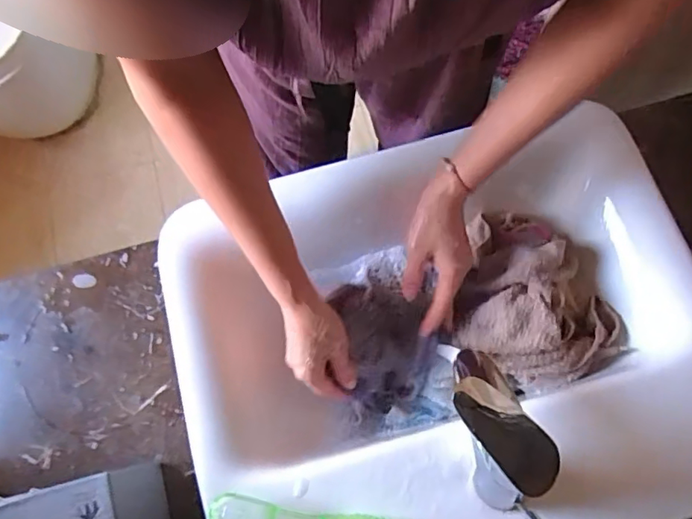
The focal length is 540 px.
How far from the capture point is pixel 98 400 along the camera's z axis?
0.630m

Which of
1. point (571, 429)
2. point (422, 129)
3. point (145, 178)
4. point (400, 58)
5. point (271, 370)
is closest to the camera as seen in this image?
point (400, 58)

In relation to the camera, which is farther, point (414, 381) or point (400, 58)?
point (414, 381)

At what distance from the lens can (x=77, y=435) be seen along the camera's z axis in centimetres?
61.7

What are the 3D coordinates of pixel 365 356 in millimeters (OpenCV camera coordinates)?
(21, 107, 587)

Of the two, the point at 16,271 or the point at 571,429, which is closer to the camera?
the point at 571,429

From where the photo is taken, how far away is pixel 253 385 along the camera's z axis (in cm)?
56.5

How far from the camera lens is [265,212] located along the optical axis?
1.608ft

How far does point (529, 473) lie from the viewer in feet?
1.291

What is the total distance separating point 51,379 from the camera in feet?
2.079

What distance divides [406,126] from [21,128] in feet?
3.178

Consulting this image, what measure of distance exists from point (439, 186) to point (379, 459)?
0.273m

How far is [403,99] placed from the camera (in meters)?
0.635

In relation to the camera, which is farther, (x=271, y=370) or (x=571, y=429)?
(x=271, y=370)

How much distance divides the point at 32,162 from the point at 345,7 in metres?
1.358

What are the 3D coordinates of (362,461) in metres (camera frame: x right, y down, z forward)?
(0.016, 0.195, 0.519)

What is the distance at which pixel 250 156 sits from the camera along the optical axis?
0.477 meters

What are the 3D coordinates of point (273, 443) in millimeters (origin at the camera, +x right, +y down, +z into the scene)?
(-75, 190, 554)

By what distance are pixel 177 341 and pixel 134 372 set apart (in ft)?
0.450

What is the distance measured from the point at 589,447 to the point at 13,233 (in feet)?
4.975

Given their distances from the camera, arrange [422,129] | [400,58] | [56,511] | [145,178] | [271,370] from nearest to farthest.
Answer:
1. [400,58]
2. [56,511]
3. [271,370]
4. [422,129]
5. [145,178]

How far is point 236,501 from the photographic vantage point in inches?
18.40

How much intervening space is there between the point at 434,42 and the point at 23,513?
1.735 ft
